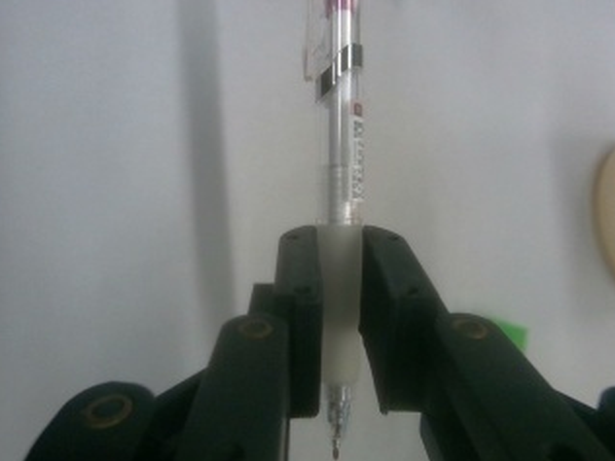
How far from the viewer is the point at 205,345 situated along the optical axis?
0.467 feet

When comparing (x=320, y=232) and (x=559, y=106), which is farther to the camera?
(x=559, y=106)

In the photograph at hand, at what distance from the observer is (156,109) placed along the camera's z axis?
146 millimetres

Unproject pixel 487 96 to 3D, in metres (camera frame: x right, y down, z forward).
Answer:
(0.091, -0.068, 0.216)

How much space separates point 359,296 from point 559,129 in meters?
0.21

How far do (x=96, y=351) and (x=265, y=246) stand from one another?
0.07 metres

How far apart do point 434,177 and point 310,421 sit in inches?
4.59

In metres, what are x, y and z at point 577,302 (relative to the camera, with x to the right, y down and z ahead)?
(0.142, 0.038, 0.223)

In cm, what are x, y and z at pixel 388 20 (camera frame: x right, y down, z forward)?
(3.7, -9.7, 19.5)

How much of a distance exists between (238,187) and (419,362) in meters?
0.10

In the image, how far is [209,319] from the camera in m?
0.14

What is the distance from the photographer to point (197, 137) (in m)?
0.15

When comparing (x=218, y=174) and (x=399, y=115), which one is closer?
(x=218, y=174)

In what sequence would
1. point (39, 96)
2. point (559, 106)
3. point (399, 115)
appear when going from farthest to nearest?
point (559, 106), point (399, 115), point (39, 96)

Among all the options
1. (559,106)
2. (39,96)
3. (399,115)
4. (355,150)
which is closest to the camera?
(355,150)

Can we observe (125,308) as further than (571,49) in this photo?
No

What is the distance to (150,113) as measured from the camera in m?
0.14

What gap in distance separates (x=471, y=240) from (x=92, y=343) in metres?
0.16

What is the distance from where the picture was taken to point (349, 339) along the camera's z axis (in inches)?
3.45

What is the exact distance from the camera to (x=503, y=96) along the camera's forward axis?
0.724 feet

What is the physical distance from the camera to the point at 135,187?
13.9 cm

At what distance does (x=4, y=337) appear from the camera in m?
0.12

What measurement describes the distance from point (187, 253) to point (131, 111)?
5.2 cm
